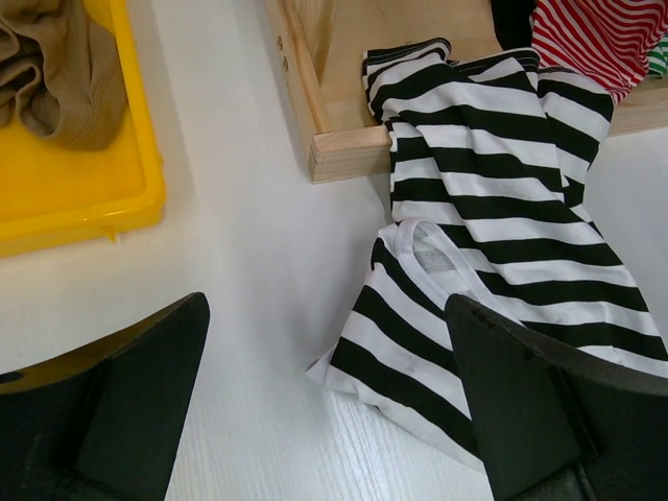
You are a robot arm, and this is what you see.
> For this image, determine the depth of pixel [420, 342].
Somewhere near 298 mm.
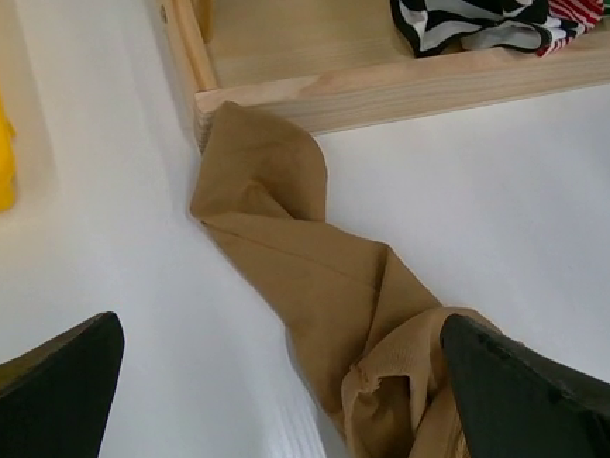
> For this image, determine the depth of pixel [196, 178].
Somewhere near 389 mm.
